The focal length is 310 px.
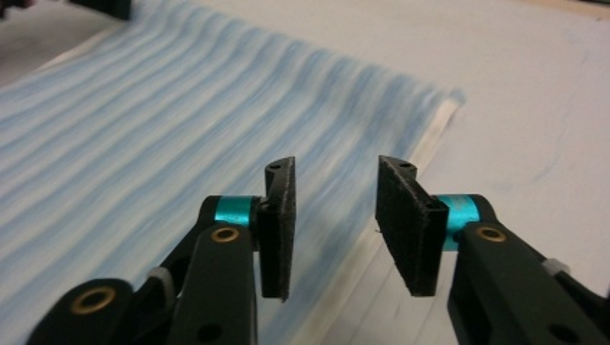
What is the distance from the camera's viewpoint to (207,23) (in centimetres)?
26.1

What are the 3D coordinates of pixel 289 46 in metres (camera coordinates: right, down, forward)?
(-0.010, -0.094, 0.231)

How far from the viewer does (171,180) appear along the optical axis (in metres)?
0.161

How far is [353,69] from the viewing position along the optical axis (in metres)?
0.211

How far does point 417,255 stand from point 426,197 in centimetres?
1.5

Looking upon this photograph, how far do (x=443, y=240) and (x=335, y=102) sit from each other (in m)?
0.131

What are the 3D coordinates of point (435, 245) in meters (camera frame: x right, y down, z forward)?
(0.032, 0.017, 0.076)

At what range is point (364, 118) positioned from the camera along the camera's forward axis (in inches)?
7.16

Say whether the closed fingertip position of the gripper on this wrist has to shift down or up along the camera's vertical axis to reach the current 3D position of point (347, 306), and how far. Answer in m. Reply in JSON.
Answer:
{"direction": "down", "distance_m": 0.044}

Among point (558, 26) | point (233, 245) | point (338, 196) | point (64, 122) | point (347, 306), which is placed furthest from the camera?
point (558, 26)

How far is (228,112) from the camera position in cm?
19.1

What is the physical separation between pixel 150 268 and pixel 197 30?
199 millimetres

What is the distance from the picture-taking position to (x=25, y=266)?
13.6cm

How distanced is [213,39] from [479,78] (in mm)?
194

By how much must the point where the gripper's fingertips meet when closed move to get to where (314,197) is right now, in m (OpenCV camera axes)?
(-0.004, 0.004, 0.039)

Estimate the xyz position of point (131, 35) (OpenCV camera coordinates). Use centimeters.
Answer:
(-14.3, -11.4, 25.6)

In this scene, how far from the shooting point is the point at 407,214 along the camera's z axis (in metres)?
0.084

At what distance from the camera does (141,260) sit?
0.136 metres

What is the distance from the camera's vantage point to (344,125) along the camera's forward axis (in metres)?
0.180

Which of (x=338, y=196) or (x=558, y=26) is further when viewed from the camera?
(x=558, y=26)

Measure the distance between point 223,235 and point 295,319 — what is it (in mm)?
66

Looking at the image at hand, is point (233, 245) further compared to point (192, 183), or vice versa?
point (192, 183)

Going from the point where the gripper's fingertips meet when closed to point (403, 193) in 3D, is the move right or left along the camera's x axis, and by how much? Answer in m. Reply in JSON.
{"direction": "right", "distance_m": 0.019}

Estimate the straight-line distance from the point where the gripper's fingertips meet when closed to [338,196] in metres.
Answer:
0.040

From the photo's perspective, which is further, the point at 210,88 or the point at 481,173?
the point at 210,88

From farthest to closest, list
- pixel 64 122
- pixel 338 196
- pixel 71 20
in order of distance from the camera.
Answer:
pixel 71 20 → pixel 64 122 → pixel 338 196

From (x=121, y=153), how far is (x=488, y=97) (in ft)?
0.715
